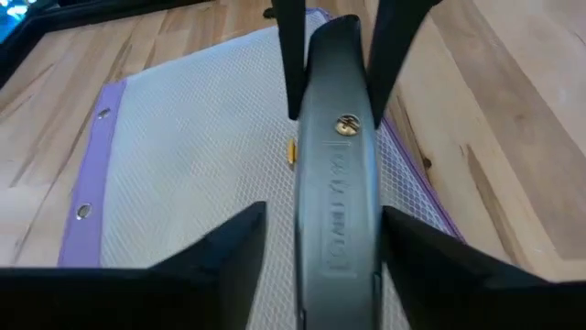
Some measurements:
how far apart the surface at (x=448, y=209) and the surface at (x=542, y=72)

14.9cm

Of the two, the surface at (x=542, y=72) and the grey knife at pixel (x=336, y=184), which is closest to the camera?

the grey knife at pixel (x=336, y=184)

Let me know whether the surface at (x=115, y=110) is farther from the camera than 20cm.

yep

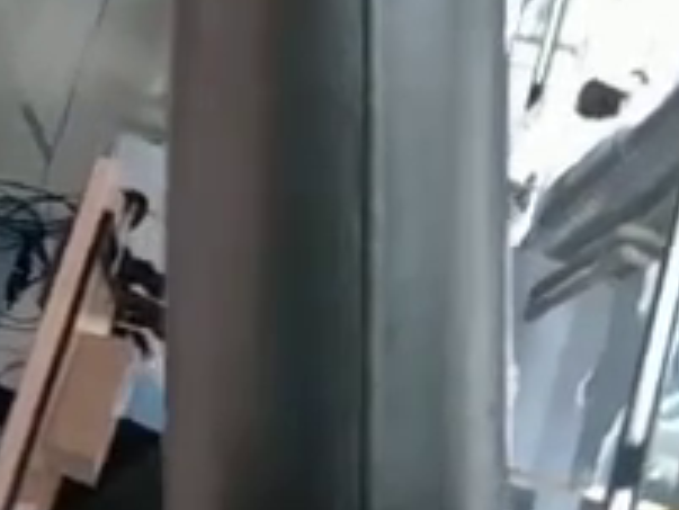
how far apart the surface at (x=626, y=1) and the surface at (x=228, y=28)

470.4cm

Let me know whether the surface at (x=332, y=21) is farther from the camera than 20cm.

nope

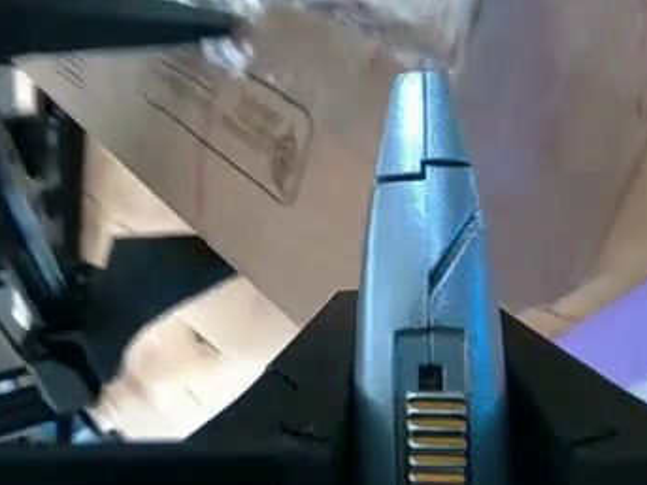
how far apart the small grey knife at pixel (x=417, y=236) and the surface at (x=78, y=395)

19.4cm

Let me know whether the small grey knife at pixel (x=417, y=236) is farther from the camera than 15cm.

nope

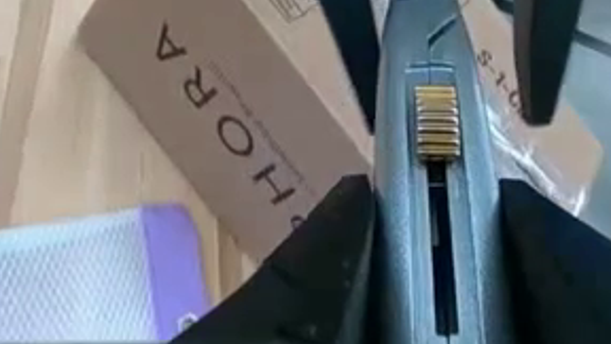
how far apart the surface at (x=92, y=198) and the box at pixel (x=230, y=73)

10.0cm

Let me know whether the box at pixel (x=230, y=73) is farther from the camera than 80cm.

nope

